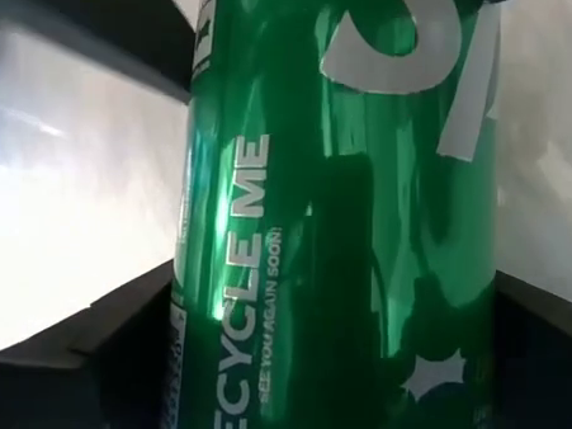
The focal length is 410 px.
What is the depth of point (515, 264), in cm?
9.5
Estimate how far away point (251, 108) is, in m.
0.068
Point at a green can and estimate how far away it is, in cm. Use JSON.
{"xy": [335, 282], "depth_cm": 6.2}
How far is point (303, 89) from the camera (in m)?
0.066
